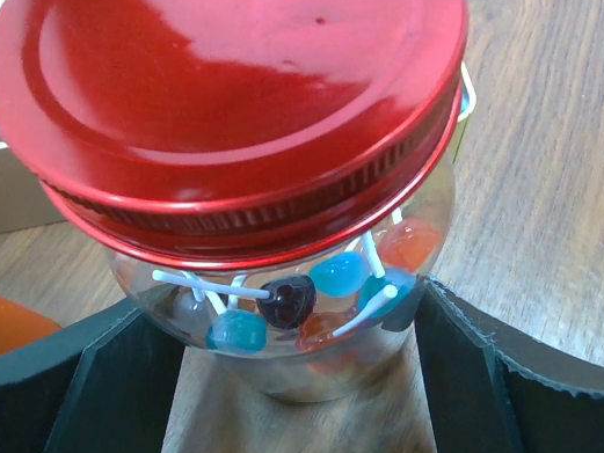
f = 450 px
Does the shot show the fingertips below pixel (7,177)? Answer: Yes.
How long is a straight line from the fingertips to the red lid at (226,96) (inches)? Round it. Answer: I'd put it at 4 in.
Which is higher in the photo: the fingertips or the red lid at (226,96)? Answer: The red lid at (226,96) is higher in the photo.
